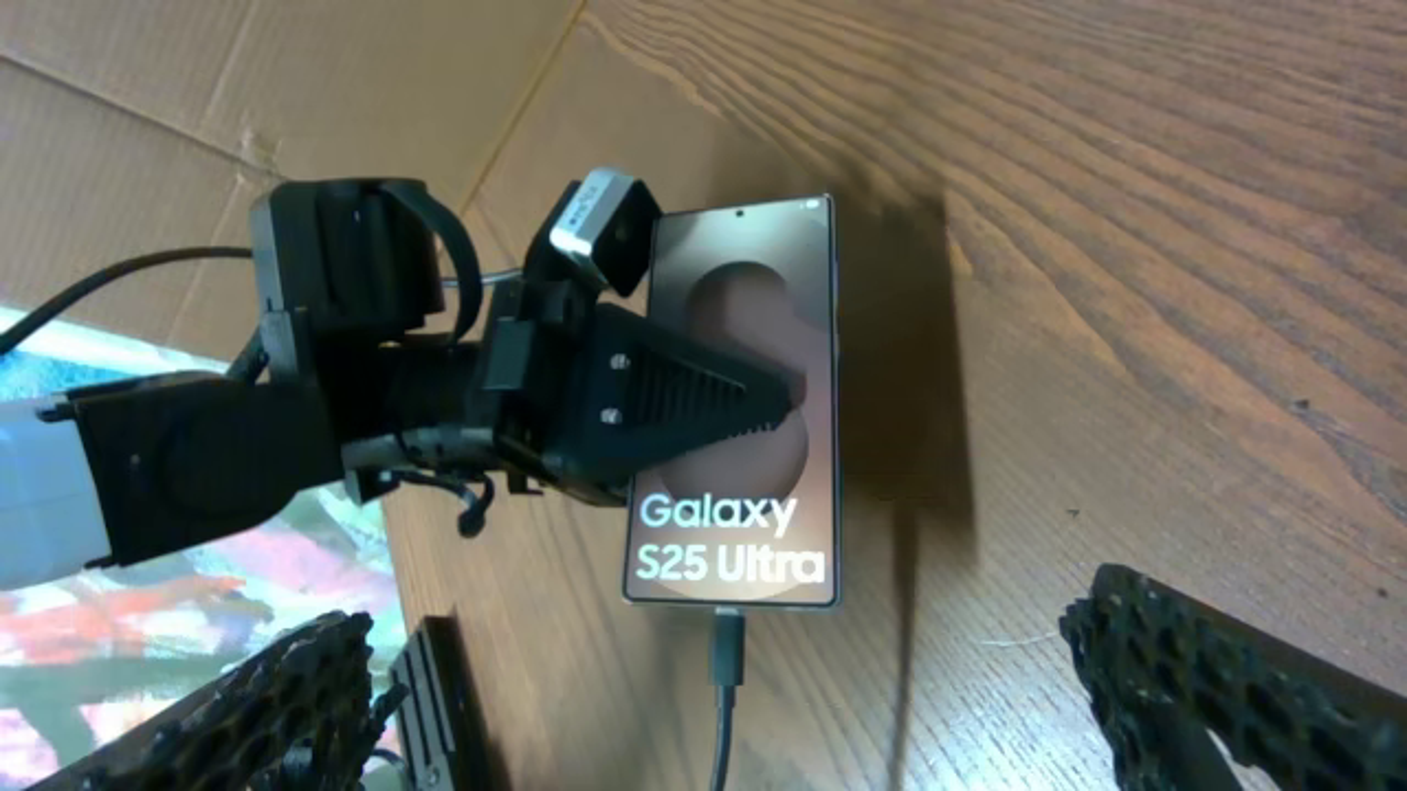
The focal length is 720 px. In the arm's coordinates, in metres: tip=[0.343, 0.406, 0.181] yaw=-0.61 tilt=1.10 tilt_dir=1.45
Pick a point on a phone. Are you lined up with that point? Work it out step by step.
Phone: at (735, 506)
Going straight down, the gripper lands at: (1113, 712)
Offset right in the picture ≈ -0.088 m
Offset up in the picture ≈ 0.068 m
Picture right, in the arm's axes = (cos(yaw), sin(yaw)) = (cos(-0.61), sin(-0.61)) = (0.820, -0.573)
Picture up, in the arm's axes = (-sin(yaw), cos(yaw)) = (0.573, 0.820)
Move = offset right × picture right + offset up × picture up = -0.088 × (0.820, -0.573) + 0.068 × (0.573, 0.820) = (-0.033, 0.106) m
New position = tip + move = (0.343, 0.406) + (-0.033, 0.106) = (0.310, 0.512) m
Distance to move = √((-0.033)² + 0.106²) = 0.111 m
Lined up (within 0.02 m)? 0.111 ≥ 0.02, so no
